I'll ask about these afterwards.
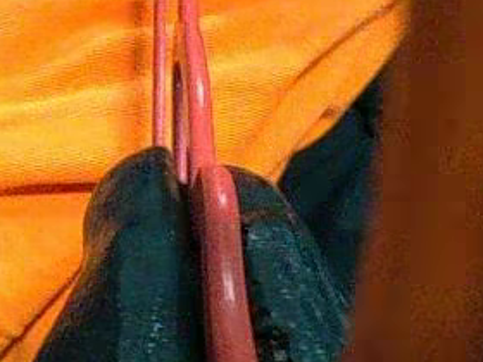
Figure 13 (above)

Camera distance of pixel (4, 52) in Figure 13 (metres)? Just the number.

0.223

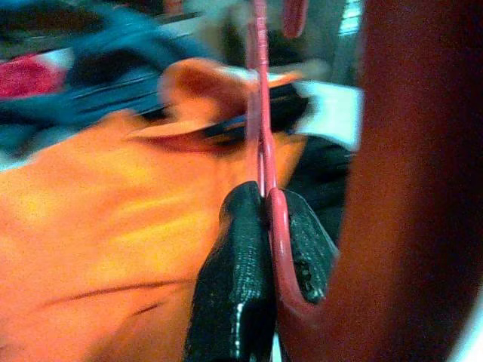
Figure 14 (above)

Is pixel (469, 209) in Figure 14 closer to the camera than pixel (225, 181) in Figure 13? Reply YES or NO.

YES

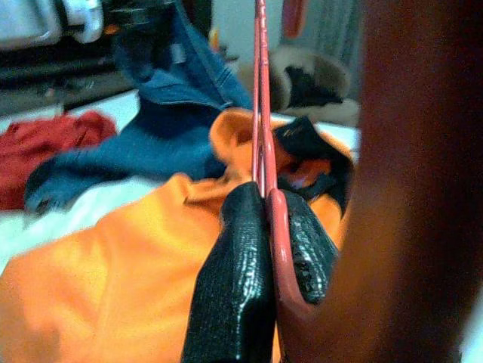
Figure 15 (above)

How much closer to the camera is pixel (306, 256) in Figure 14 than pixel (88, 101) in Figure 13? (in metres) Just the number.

0.154

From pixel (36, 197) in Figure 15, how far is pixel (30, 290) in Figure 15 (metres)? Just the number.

0.155

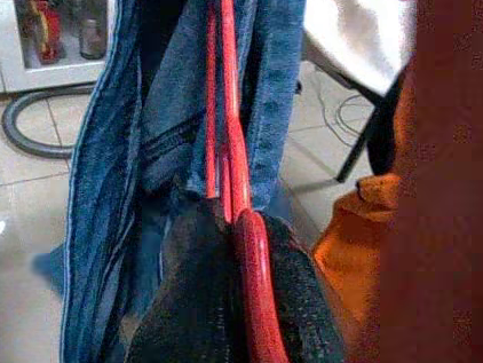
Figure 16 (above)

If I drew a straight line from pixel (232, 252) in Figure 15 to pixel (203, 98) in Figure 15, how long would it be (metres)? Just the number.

0.372

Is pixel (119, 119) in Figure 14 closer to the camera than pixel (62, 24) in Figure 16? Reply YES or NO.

YES

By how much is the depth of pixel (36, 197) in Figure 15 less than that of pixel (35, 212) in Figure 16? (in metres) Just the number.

0.648

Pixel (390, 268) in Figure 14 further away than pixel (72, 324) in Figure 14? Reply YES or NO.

NO

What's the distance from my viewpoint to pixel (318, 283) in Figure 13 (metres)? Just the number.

0.069

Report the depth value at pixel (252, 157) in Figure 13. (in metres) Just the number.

0.231

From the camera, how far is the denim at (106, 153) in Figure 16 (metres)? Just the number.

0.192

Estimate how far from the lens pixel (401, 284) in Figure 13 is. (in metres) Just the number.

0.055

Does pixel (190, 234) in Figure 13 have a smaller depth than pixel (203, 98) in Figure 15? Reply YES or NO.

YES

